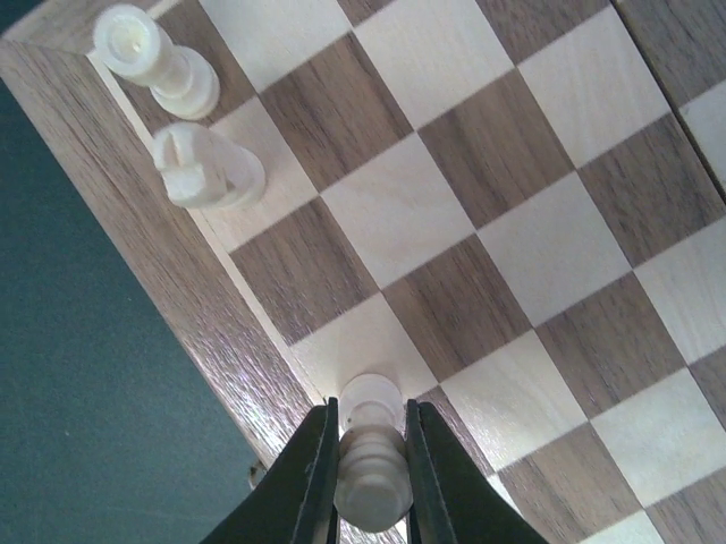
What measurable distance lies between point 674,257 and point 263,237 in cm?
10.7

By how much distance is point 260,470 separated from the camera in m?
0.138

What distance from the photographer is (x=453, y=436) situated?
0.242 ft

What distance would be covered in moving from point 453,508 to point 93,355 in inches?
5.43

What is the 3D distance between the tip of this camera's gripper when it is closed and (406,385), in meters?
0.027

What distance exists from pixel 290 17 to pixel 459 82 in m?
0.046

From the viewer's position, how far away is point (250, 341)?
121 millimetres

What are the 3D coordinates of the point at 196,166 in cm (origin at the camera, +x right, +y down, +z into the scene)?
(-3.0, -2.0, 8.1)

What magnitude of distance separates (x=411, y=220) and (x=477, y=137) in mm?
27

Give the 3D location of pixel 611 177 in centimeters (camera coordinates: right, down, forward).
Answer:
(6.5, -2.5, 11.2)

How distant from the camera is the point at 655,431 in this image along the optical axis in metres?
0.119

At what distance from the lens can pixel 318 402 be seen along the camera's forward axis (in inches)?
4.83

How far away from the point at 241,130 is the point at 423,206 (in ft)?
0.168

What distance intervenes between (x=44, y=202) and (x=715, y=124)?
0.642 feet

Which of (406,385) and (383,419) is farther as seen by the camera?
(406,385)

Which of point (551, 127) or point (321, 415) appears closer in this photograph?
point (321, 415)

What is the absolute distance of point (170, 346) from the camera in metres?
0.147

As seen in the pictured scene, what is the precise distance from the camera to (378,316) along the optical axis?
119 mm

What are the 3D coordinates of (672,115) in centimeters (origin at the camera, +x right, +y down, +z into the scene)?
(7.9, -4.0, 11.0)

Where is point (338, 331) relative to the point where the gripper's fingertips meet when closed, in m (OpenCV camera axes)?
(-0.008, -0.018, 0.024)

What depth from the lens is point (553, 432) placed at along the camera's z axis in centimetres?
12.0

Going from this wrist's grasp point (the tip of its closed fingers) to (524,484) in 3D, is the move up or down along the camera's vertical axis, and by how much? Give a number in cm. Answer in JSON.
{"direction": "down", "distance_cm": 2.6}

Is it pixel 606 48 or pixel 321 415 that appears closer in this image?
pixel 321 415

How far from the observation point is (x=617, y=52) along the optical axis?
0.358 feet

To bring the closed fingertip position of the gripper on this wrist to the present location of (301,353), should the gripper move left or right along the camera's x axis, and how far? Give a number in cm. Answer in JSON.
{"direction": "left", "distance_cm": 1.8}
